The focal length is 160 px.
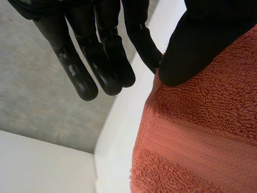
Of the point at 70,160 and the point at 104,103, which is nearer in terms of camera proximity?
the point at 70,160

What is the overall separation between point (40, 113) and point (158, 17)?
48.5 cm

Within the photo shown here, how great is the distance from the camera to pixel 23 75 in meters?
0.48

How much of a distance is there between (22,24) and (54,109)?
0.892ft

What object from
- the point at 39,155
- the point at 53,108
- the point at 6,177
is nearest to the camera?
the point at 6,177

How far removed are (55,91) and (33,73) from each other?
8.2cm

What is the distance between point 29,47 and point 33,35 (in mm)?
38

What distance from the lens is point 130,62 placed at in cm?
56.4

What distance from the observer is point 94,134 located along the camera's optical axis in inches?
23.06

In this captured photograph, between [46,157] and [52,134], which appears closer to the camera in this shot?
[46,157]

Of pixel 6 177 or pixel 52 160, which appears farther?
pixel 52 160

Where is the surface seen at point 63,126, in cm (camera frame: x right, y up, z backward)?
(-22.8, -9.8, -54.8)

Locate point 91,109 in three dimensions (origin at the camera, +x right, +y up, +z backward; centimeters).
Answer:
(-13.3, -4.0, -56.4)

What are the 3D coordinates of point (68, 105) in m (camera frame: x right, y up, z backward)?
(-0.205, -0.025, -0.538)

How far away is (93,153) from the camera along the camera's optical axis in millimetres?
599

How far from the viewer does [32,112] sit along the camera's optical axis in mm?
511

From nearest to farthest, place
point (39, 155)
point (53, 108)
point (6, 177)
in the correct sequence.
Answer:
point (6, 177)
point (39, 155)
point (53, 108)

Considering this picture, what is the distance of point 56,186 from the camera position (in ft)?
1.26

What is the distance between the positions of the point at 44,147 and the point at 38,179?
134 millimetres

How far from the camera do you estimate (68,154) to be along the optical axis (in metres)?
0.52

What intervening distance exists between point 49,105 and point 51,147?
0.14 metres

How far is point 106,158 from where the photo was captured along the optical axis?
43.6 cm

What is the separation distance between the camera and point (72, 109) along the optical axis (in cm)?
54.4
